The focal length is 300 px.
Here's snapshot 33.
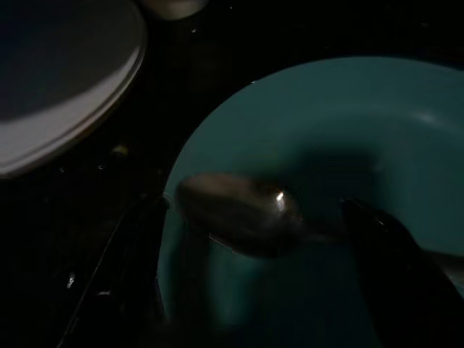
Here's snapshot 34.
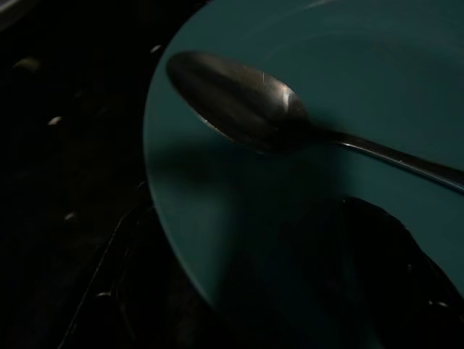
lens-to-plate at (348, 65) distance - 0.143 m.
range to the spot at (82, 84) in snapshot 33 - 0.222 m.
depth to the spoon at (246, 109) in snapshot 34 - 0.123 m.
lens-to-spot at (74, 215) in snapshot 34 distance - 0.118 m.
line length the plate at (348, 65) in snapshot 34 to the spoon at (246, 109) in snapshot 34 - 0.059 m.
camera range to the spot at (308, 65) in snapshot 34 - 0.142 m.
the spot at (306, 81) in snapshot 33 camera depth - 0.188 m.
